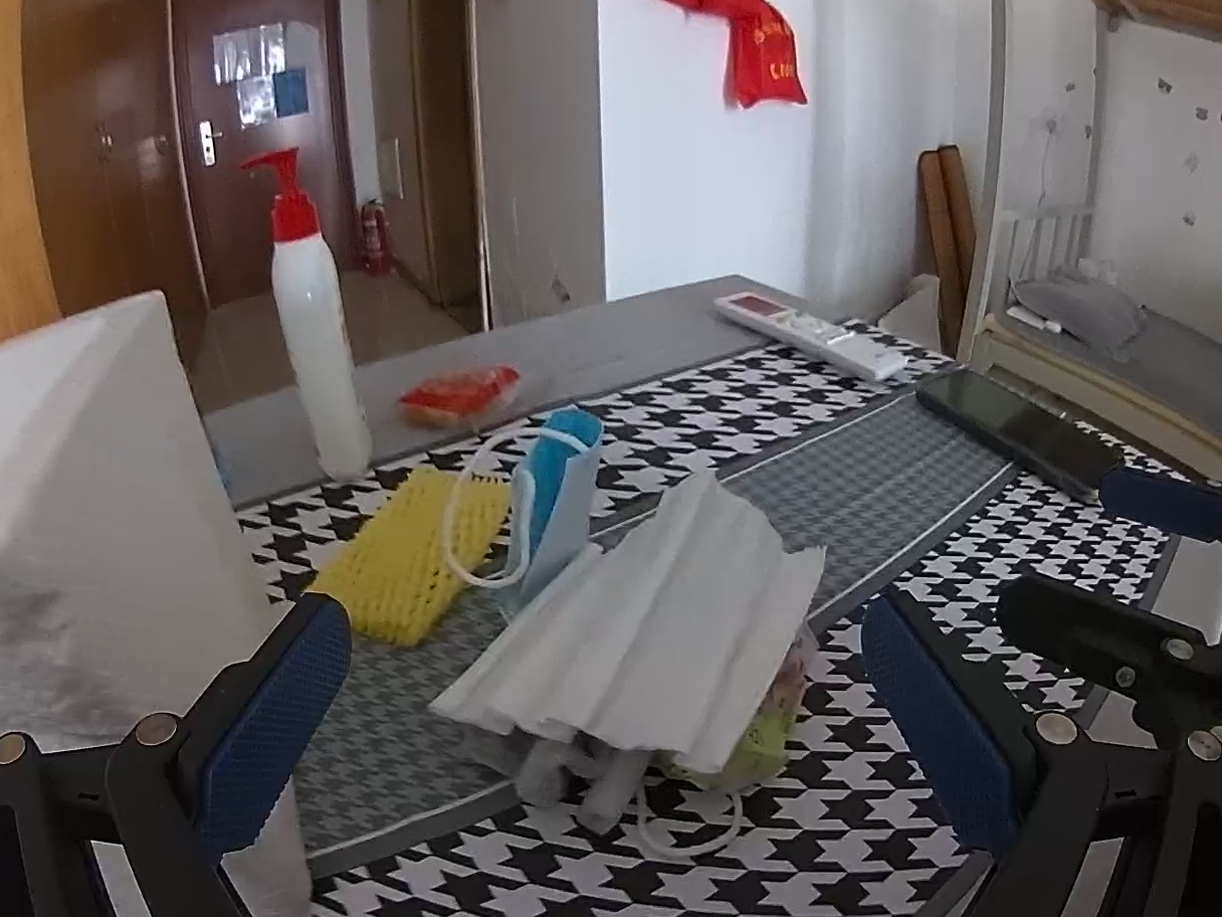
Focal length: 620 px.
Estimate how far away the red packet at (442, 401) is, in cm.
43.8
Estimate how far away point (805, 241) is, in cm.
179.3
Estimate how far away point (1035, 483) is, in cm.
32.9
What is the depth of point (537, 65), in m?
1.47
